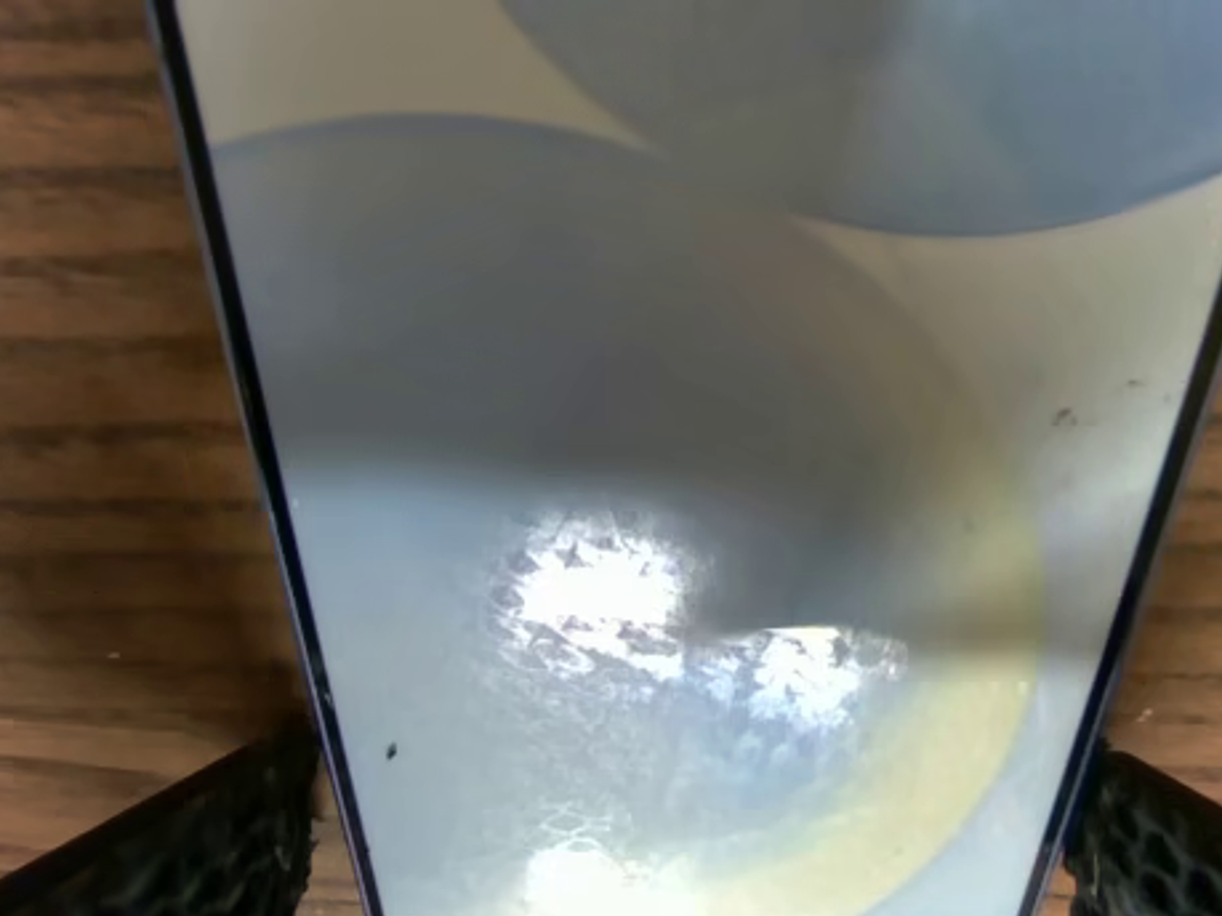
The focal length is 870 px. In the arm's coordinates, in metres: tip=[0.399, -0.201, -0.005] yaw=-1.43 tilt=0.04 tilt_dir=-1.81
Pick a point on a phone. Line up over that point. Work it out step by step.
Phone: at (733, 288)
Spot straight below the gripper: (689, 787)
Error right in the image ≈ 0.003 m
Error up in the image ≈ 0.057 m
Image right, in the arm's axes = (cos(yaw), sin(yaw)) = (cos(-1.43), sin(-1.43)) = (0.140, -0.990)
Image up, in the arm's axes = (-sin(yaw), cos(yaw)) = (0.990, 0.140)
Move = error right · image right + error up · image up = 0.003 · (0.140, -0.990) + 0.057 · (0.990, 0.140) = (0.057, 0.005) m
Target = tip + move = (0.399, -0.201) + (0.057, 0.005) = (0.456, -0.196) m
Distance to move = √(0.057² + 0.005²) = 0.057 m
Lined up to begin with (within 0.02 m)? 0.057 ≥ 0.02, so no
